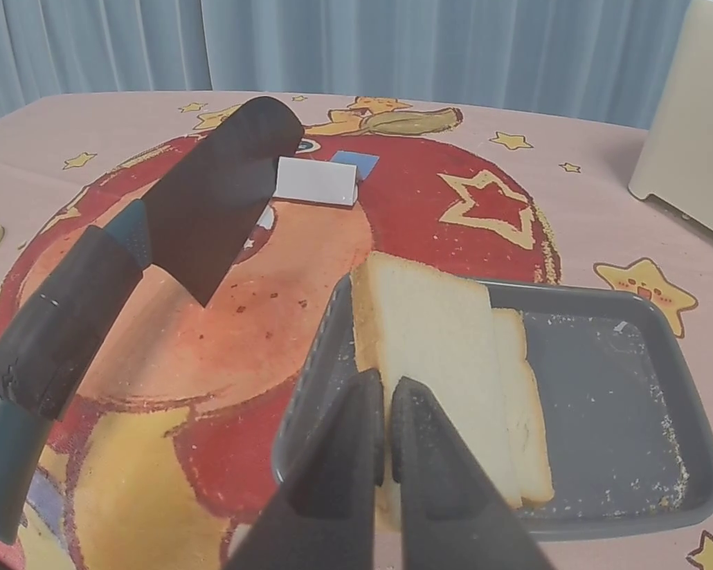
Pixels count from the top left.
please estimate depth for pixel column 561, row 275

18.0 cm

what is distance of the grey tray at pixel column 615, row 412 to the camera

12.1 cm

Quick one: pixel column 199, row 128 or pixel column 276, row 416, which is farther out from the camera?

pixel column 199, row 128

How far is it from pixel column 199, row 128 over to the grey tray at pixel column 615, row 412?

40.9 cm

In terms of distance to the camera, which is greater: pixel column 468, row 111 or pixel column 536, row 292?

pixel column 468, row 111

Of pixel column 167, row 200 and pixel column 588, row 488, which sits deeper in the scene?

pixel column 167, row 200

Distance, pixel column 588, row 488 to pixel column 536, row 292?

8.6 cm

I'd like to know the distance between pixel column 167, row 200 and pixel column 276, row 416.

9.7 cm

